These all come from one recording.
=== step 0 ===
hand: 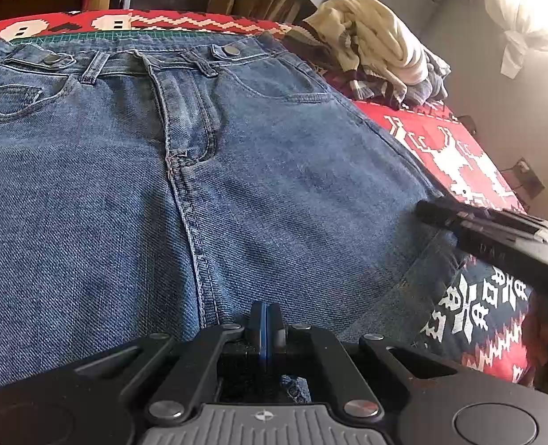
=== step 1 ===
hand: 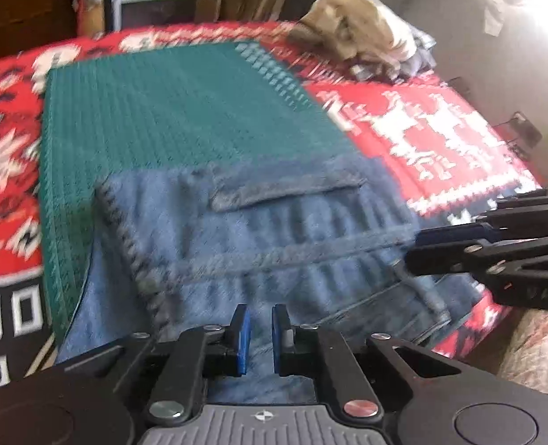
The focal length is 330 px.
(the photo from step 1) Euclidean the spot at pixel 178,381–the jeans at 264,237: 5.9 inches
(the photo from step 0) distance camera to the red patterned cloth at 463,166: 14.7 inches
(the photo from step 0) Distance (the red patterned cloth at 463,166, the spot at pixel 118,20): 18.9 inches
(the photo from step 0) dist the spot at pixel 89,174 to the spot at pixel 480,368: 12.0 inches
